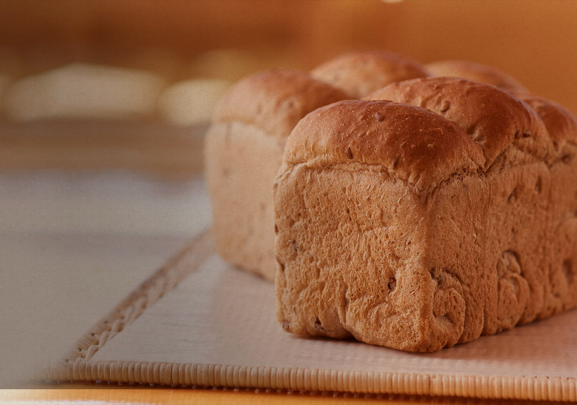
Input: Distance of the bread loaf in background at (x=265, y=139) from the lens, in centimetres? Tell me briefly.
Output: Somewhere near 54.6 centimeters.
